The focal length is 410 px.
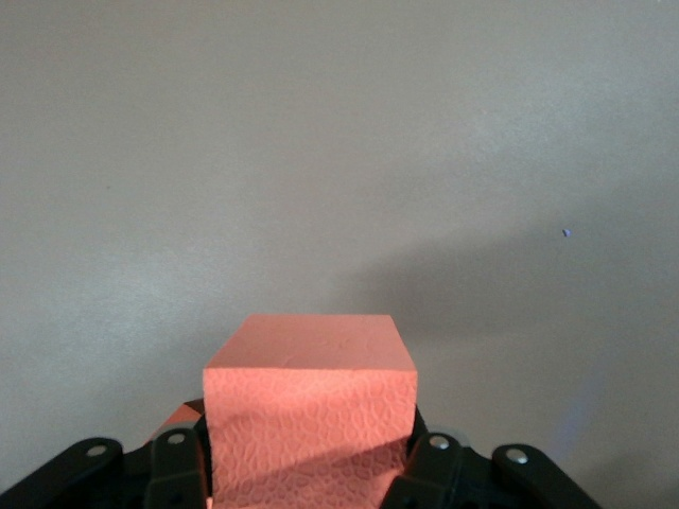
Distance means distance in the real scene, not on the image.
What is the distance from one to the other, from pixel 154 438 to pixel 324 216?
18.5cm

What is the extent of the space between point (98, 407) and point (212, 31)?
0.269m

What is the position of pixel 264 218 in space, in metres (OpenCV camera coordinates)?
(-0.053, -0.027, 0.278)

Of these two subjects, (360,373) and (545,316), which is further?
(545,316)

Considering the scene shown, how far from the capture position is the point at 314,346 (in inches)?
5.25

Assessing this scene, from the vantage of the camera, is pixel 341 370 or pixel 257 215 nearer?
pixel 341 370

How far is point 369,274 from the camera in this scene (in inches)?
11.02

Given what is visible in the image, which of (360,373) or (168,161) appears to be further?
(168,161)

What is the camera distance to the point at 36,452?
28.7 cm

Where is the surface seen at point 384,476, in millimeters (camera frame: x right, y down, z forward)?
(12, 63, 118)

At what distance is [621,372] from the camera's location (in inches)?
11.14

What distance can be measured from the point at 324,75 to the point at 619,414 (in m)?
0.309

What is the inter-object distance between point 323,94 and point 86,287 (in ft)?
0.683

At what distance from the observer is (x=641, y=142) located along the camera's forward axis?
0.899 feet

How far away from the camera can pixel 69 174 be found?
27.6cm

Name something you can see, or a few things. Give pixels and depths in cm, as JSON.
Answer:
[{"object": "orange block", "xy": [309, 409], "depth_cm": 11.5}]

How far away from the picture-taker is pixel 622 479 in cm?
28.7

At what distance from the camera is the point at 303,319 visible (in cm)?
16.3
